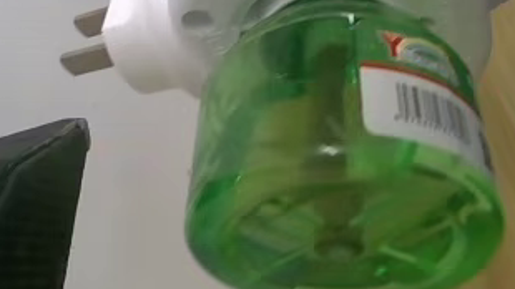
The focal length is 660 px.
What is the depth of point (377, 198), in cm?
8.1
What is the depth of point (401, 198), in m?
0.082
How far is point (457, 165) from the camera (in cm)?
8.0
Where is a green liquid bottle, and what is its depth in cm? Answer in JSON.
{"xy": [344, 191], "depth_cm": 8.0}
